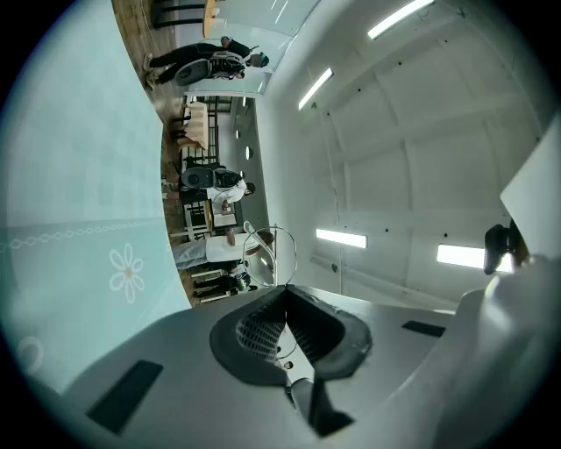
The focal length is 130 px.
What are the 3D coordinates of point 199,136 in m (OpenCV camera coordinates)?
(-1.692, -1.731, 2.120)

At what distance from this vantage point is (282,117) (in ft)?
12.483

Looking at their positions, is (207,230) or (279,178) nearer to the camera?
(207,230)

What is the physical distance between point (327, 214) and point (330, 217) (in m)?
0.144

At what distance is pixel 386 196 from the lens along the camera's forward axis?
219.7cm

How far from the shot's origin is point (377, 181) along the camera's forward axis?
90.95 inches

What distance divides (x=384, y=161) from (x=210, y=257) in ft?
11.084

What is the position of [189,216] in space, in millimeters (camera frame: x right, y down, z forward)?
(-2392, -158, 2963)

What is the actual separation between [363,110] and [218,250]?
12.689 ft

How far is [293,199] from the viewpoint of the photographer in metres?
4.090

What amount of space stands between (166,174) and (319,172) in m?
3.804

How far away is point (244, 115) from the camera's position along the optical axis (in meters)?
4.468

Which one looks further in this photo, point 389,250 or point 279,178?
point 279,178

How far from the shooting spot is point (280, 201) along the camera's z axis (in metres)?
3.932

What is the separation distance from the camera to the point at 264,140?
363.0 centimetres

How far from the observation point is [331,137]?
3118 mm

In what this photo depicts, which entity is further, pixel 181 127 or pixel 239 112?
pixel 239 112
